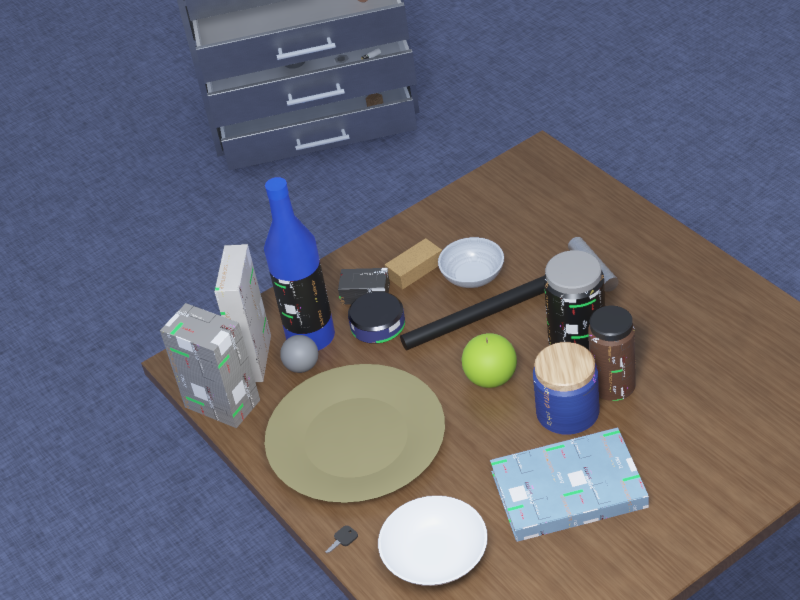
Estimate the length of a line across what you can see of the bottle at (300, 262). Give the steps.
Real size ≈ 7.4 cm
Opposite edges: (269, 269), (319, 258)
Apparent size = √((319 − 269)² + (269 − 258)²) = 51 px
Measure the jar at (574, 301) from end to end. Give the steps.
Real size ≈ 13.3 cm
Opposite edges: (574, 250), (574, 342)
Apparent size = 342 − 250 = 92 px
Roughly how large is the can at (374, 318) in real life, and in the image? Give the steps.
Real size ≈ 8.5 cm
Opposite edges: (348, 318), (404, 318)
Apparent size = 404 − 348 = 56 px
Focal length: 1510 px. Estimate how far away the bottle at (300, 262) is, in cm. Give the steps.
Distance from the camera = focal length × real size ÷ apparent size = 1510 × 7.4 ÷ 51 = 219.1 cm
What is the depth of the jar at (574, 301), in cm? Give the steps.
Distance from the camera = focal length × real size ÷ apparent size = 1510 × 13.3 ÷ 92 = 218.3 cm
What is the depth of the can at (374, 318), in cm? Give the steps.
Distance from the camera = focal length × real size ÷ apparent size = 1510 × 8.5 ÷ 56 = 229.2 cm
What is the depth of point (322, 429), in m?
2.171
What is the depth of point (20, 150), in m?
3.939
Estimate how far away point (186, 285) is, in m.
3.482
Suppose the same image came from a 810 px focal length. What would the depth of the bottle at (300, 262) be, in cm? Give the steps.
Distance from the camera = focal length × real size ÷ apparent size = 810 × 7.4 ÷ 51 = 117.5 cm
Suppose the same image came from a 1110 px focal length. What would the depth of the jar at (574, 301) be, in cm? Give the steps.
Distance from the camera = focal length × real size ÷ apparent size = 1110 × 13.3 ÷ 92 = 160.5 cm
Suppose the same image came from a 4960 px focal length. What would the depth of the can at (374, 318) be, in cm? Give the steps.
Distance from the camera = focal length × real size ÷ apparent size = 4960 × 8.5 ÷ 56 = 752.9 cm
